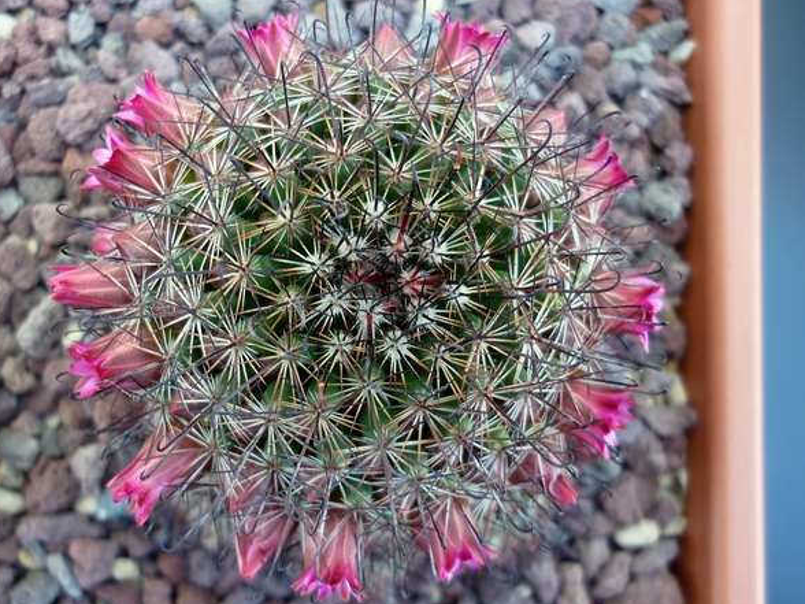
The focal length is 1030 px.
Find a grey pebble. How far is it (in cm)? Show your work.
Position in the image: (56, 527)
Opposite edges: (18, 527), (101, 527)
Size in the image = 101 - 18 = 83 px
Physical size: about 1.1 cm
Distance = focal length * physical size / size in the image = 1030 * 1.1 / 83 = 13.7 cm
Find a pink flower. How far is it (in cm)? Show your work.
Position in the image: (156, 473)
Opposite edges: (112, 500), (196, 443)
Size in the image = sqrt((196 - 112)^2 + (500 - 443)^2) = 102 px
Physical size: about 1.1 cm
Distance = focal length * physical size / size in the image = 1030 * 1.1 / 102 = 11.1 cm
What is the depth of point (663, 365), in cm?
14.1
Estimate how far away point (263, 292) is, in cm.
10.0
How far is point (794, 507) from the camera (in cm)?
15.4
